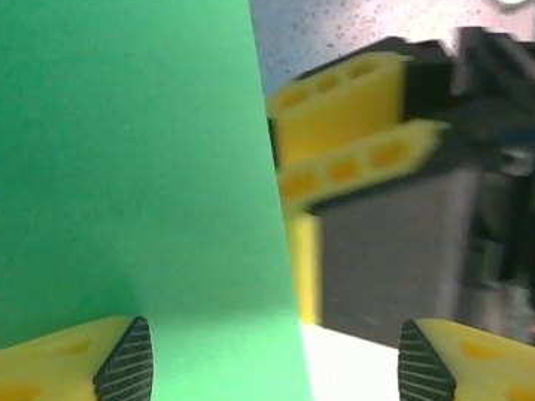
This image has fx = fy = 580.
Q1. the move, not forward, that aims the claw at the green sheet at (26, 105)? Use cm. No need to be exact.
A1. 3 cm left; 4 cm up

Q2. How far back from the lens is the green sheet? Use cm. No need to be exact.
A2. 8 cm

